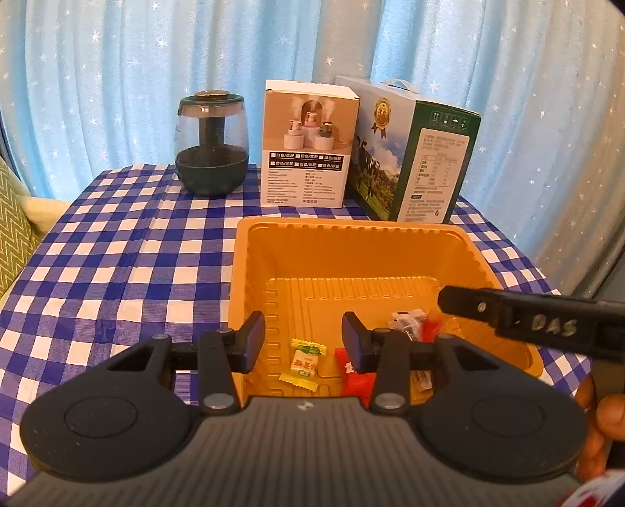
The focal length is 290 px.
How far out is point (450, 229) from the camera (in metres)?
0.330

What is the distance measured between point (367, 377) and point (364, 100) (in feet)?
1.309

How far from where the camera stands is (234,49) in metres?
0.553

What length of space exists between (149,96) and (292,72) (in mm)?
392

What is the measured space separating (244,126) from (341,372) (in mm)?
392

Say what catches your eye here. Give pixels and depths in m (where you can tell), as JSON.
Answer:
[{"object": "green carton", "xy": [414, 150], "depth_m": 0.347}, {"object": "dark humidifier", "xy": [212, 142], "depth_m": 0.428}, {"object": "red packet", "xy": [356, 374]}, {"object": "white box", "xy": [309, 144], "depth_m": 0.407}, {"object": "yellow-and-white candy", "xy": [305, 361], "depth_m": 0.239}, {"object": "blue checked tablecloth", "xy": [137, 254], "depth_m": 0.331}]

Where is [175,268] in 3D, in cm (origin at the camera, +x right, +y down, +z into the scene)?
(-15.4, 2.5, 32.3)

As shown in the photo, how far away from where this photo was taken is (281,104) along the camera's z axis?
14.43 inches

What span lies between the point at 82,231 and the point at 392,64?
74.5 cm

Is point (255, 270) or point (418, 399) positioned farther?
point (255, 270)

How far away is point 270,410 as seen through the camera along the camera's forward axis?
0.057 m

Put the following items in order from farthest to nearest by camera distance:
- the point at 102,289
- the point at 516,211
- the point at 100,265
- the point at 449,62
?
1. the point at 516,211
2. the point at 449,62
3. the point at 100,265
4. the point at 102,289

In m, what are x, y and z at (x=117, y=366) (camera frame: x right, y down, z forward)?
(-0.056, 0.036, 0.069)

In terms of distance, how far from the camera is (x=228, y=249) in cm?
36.2

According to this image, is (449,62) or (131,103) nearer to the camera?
(449,62)

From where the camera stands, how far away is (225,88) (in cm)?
61.1

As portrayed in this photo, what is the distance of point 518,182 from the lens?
688 mm

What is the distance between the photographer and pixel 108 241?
1.128ft
